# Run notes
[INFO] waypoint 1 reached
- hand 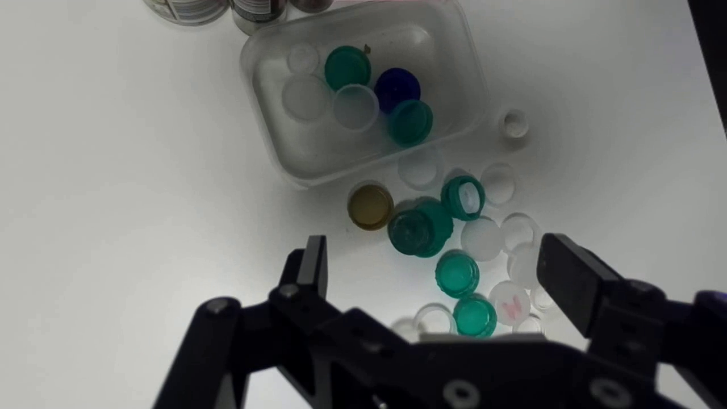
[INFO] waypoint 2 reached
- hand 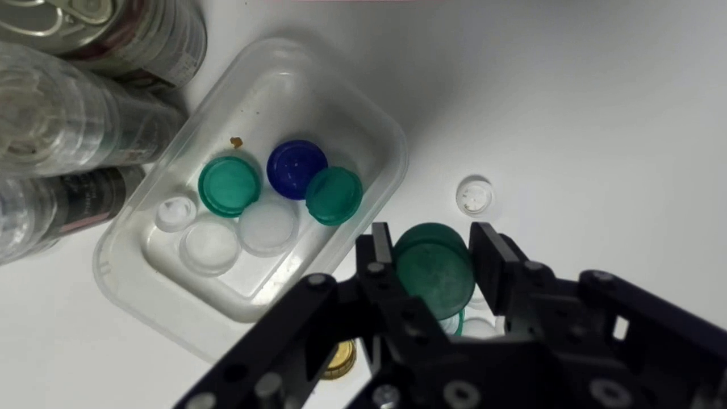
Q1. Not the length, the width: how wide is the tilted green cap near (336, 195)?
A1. 0.041 m

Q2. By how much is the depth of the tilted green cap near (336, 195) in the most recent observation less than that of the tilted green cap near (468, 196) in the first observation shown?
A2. 0.084 m

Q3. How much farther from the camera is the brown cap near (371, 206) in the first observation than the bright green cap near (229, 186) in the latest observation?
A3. 0.083 m

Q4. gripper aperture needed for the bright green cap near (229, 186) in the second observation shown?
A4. 0.040 m

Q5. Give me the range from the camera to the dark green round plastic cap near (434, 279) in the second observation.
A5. 0.155 m

